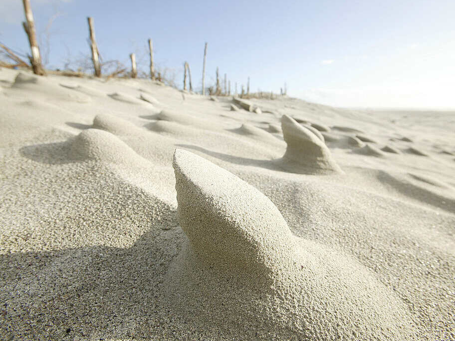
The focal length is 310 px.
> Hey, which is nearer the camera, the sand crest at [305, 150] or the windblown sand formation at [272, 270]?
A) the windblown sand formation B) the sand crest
A) the windblown sand formation
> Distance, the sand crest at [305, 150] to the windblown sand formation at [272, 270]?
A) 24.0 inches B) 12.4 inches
B) 12.4 inches
